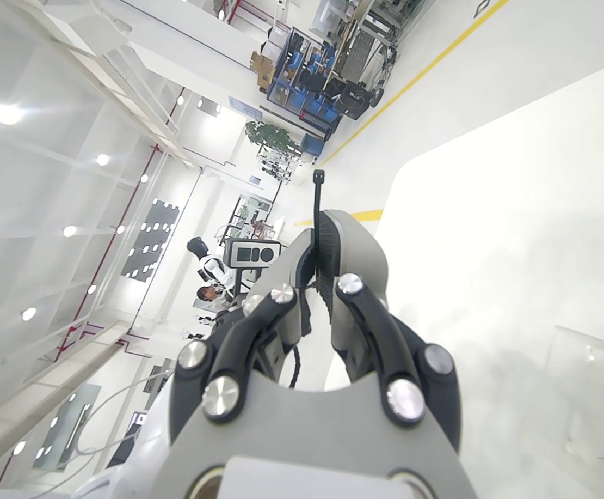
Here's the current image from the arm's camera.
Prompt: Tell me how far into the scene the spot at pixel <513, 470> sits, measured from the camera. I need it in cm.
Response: 21.9 cm

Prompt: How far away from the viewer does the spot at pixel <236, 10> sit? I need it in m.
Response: 5.014 m

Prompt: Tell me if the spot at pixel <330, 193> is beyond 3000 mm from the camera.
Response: yep

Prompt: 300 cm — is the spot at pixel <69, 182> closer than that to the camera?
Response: nope

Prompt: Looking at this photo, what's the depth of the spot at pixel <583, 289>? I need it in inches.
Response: 8.2 in

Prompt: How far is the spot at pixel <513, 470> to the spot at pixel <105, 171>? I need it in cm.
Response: 701.5 cm

